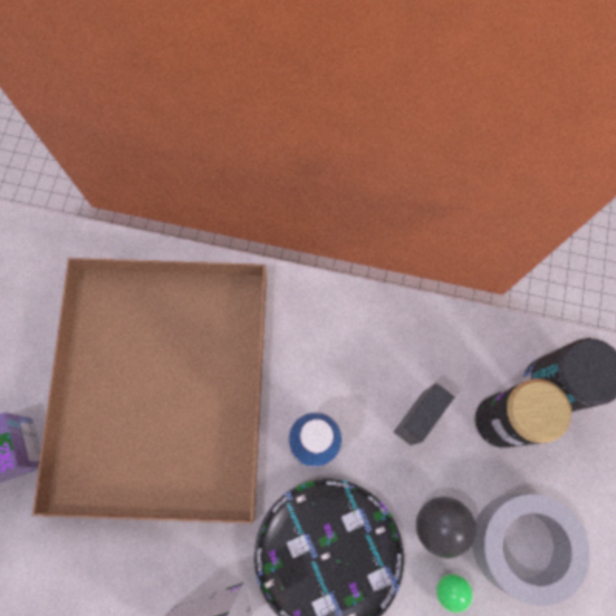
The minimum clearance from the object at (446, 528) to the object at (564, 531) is 0.8 centimeters.
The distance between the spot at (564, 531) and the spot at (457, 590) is 13.6 centimeters.
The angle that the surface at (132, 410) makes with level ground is 0 deg.
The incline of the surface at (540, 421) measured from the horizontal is 0 deg.
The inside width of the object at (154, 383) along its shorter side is 24.2 centimeters.
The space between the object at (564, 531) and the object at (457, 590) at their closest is 2.3 centimeters.
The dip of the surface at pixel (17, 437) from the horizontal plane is 89 deg.
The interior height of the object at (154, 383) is 3.7 centimeters.
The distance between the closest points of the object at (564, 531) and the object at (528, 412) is 5.3 centimeters.
